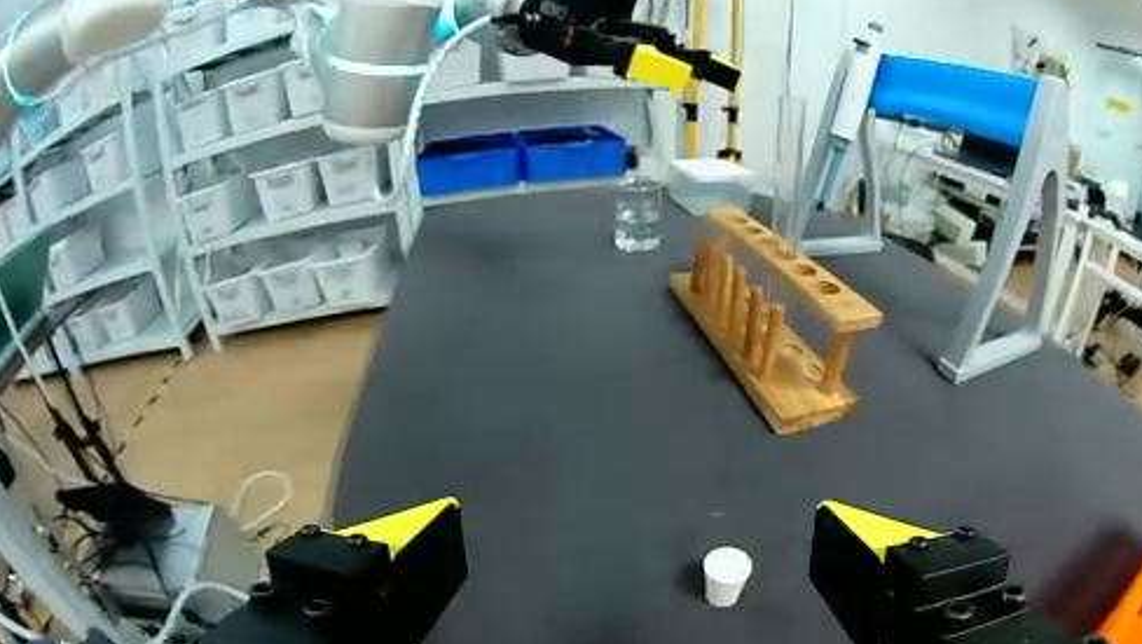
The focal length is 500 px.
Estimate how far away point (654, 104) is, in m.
2.32
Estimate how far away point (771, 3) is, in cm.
223.9
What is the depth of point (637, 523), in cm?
26.0
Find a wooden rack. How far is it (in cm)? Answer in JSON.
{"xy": [796, 385], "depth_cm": 34.8}
